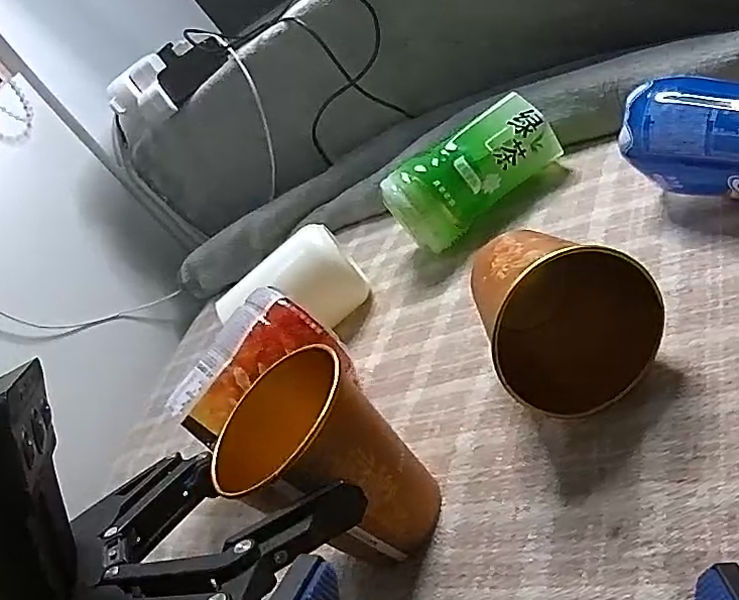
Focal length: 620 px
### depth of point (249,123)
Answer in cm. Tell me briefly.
Measured from the camera, point (249,123) is 61.6 centimeters away.

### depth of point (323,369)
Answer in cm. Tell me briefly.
Measured from the camera, point (323,369) is 26.2 centimeters away.

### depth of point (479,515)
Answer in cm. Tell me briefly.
Measured from the camera, point (479,515) is 25.0 centimeters away.

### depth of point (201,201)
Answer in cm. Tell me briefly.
Measured from the camera, point (201,201) is 73.0 centimeters away.

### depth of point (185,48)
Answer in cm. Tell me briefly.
Measured from the camera, point (185,48) is 64.3 centimeters away.

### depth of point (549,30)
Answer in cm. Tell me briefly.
Measured from the camera, point (549,30) is 43.4 centimeters away.

